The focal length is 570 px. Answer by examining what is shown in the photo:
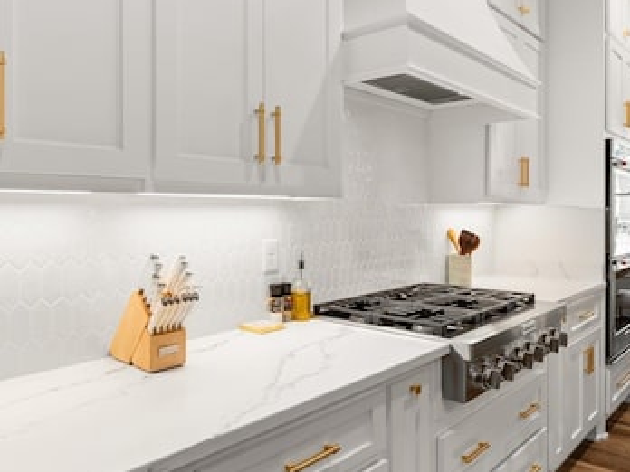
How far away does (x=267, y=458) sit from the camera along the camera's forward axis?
1158 millimetres

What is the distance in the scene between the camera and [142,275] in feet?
5.31

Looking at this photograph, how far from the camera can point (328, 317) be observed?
2.07m

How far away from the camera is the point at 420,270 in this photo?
281cm

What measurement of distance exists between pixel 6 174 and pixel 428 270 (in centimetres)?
218

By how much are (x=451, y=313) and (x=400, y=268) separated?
2.17 ft

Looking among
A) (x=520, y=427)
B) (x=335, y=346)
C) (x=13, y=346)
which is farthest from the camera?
(x=520, y=427)

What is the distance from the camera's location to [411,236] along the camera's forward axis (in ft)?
9.03

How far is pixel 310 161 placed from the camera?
1.65 meters

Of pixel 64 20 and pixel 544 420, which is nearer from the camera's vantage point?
pixel 64 20

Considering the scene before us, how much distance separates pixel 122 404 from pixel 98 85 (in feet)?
2.17

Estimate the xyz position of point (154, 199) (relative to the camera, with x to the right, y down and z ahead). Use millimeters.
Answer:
(-463, -106, 1625)

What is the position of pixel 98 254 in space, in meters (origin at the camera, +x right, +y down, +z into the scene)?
(-0.58, 0.05, 1.52)

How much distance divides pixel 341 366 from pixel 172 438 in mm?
557

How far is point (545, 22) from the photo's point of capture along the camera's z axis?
328 cm

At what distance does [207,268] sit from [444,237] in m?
1.60

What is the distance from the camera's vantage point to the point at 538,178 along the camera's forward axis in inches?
127

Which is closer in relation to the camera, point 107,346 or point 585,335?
point 107,346

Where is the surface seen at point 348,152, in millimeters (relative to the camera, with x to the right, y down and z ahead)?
(138, -350, 2361)

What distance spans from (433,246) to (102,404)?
80.7 inches

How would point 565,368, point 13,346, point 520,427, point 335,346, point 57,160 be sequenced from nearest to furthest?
point 57,160 → point 13,346 → point 335,346 → point 520,427 → point 565,368

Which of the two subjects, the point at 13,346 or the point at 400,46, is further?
the point at 400,46

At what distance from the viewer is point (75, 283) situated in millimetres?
1468
